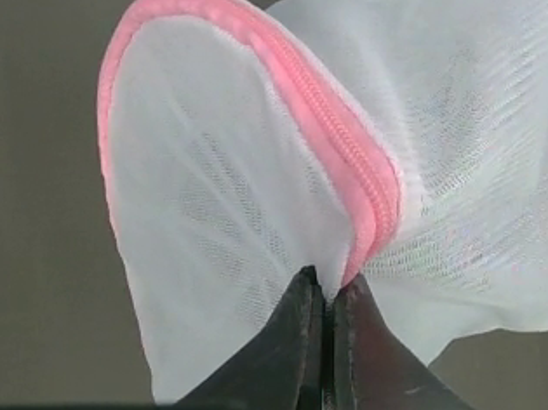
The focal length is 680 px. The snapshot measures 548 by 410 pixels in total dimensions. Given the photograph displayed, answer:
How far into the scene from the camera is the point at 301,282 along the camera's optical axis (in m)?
0.136

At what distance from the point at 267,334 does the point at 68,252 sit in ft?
0.963

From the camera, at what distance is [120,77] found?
181 mm

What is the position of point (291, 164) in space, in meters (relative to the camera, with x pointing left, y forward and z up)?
(-0.004, 0.147, 0.009)

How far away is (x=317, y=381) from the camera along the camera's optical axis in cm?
8.9

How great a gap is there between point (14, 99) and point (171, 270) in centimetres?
24.7

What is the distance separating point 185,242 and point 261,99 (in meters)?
0.047

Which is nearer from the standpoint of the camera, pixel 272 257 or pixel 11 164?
pixel 272 257

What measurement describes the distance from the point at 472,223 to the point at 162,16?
0.299ft

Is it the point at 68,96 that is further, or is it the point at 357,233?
the point at 68,96

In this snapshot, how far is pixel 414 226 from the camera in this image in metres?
0.156

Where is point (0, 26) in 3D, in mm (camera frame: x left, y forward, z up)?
(152, 390, 100)

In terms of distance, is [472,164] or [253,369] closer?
[253,369]

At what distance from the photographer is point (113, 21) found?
0.395m

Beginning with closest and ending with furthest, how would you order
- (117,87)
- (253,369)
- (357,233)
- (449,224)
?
(253,369) < (357,233) < (449,224) < (117,87)

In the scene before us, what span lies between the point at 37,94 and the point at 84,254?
93mm

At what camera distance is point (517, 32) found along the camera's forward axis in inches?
7.22

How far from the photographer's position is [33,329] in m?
0.372

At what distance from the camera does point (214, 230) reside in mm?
169

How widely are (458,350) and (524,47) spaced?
0.241m

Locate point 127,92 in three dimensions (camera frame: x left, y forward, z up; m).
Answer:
(0.038, 0.180, 0.029)

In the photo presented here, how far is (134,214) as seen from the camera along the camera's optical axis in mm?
187

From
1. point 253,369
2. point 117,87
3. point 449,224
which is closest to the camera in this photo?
point 253,369
